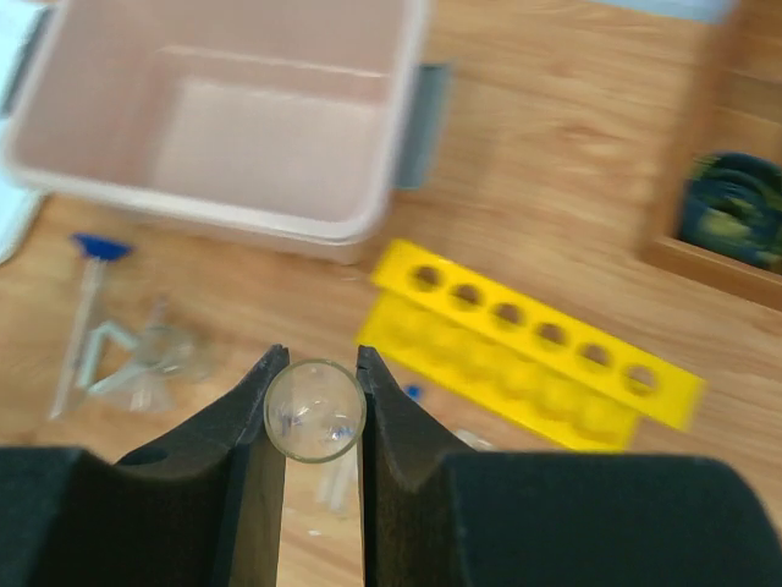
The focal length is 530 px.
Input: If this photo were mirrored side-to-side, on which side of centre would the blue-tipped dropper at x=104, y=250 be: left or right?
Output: Right.
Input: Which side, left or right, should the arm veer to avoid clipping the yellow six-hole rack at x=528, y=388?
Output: Left.
